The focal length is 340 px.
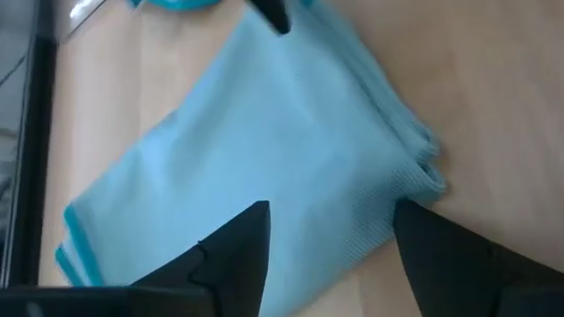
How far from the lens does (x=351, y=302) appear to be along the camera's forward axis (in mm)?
115

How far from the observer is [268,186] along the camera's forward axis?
143 millimetres

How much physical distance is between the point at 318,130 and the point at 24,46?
36.0 cm

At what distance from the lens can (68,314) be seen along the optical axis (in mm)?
37

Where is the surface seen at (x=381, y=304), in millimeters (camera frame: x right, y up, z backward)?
(32, -48, -108)

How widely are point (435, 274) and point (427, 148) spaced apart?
0.133 feet

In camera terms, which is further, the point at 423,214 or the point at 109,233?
the point at 109,233

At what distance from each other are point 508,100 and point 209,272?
0.092m

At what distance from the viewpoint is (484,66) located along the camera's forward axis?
0.098 metres

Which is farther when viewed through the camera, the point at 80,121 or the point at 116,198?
the point at 80,121

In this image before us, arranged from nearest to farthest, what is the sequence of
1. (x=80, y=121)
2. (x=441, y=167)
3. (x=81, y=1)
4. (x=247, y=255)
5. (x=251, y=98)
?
1. (x=247, y=255)
2. (x=441, y=167)
3. (x=251, y=98)
4. (x=80, y=121)
5. (x=81, y=1)

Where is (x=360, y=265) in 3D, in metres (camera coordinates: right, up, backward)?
(0.027, -0.036, -0.115)

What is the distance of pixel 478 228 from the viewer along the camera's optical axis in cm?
9.3

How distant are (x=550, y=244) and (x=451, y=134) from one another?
0.039m

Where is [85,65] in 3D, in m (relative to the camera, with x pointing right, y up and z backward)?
(-0.165, 0.079, -0.296)

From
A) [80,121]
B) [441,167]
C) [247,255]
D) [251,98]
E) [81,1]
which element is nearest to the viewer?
[247,255]

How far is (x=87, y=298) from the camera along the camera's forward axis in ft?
0.118

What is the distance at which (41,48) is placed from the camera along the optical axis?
0.350 meters

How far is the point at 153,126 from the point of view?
21.1cm

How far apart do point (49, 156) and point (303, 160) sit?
28.4 cm

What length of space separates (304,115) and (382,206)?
4.8 cm

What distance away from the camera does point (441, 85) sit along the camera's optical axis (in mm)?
106

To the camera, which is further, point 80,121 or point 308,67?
point 80,121
